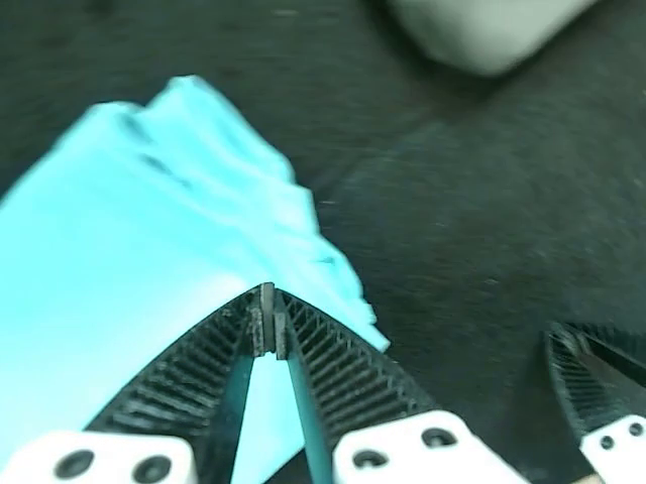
Camera distance of pixel (304, 180)?
roughly 175 millimetres
what depth is pixel (513, 223) at
roughly 180 millimetres
Give the depth of pixel (454, 310) relative to the camera.
roughly 186 millimetres
camera to pixel (493, 187) distance pls
roughly 178 millimetres
Pixel (477, 220) — depth?
roughly 180 millimetres
